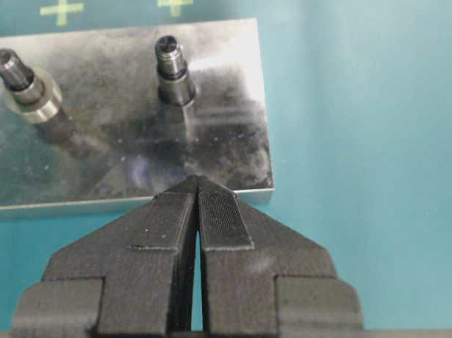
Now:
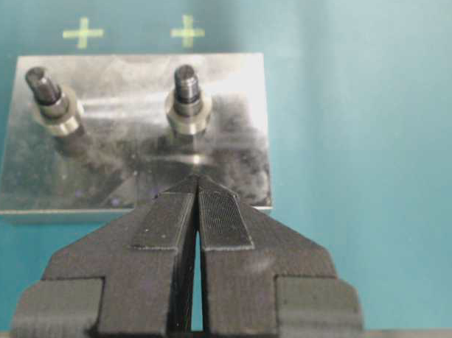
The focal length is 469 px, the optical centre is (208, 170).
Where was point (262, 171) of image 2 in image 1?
[261, 149]
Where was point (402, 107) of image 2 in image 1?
[413, 69]
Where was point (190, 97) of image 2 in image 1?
[176, 72]
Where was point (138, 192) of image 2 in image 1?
[127, 179]
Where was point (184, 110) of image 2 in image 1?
[170, 88]
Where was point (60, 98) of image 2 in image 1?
[33, 82]
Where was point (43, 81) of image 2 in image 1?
[11, 65]
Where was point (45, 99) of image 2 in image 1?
[15, 84]
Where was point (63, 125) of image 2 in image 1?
[40, 111]
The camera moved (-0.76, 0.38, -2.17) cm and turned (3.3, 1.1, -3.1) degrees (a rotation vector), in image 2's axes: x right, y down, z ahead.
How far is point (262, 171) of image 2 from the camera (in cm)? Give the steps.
Match in image 1: (261, 149)
Lens distortion: small
Corrected for the turn = (261, 149) rotated by (-3.3, -1.1, 3.1) degrees = (252, 179)
Parallax in x = 252 − 262 = -10 px
Pixels from centre = 252 − 208 = 44 px
Depth = (focal length × move right − pixels from centre × move ahead) ÷ parallax = (469 × (-0.76) − 44 × (-2.17)) ÷ (-10) = (-356.44 − (-95.48)) ÷ (-10) = -260.96 ÷ (-10) = 26.1 cm
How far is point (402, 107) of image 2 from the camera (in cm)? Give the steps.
Match in image 1: (413, 69)
Lens distortion: small
Corrected for the turn = (413, 69) rotated by (-3.3, -1.1, 3.1) degrees = (405, 108)
Parallax in x = 405 − 402 = 3 px, too small to triangulate
Depth by eye ≈ 29.6 cm
